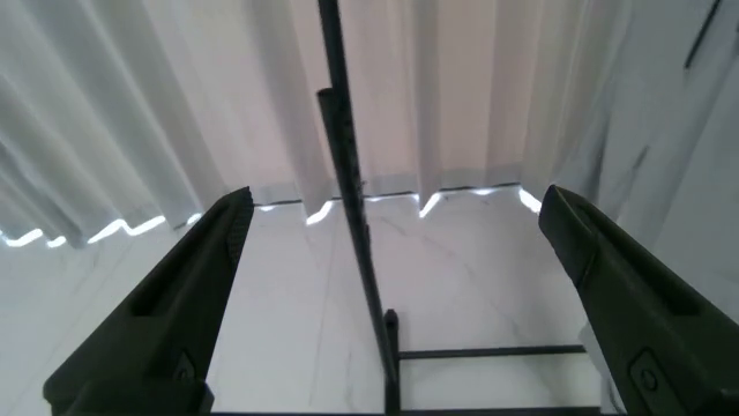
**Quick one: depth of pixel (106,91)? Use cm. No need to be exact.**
116 centimeters

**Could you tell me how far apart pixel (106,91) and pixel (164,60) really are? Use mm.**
210 millimeters

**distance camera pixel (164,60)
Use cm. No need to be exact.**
115 centimeters

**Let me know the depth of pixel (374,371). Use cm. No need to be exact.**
94 centimeters

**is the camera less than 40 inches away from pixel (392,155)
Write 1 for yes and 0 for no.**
0

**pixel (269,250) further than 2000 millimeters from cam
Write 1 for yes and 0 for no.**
0

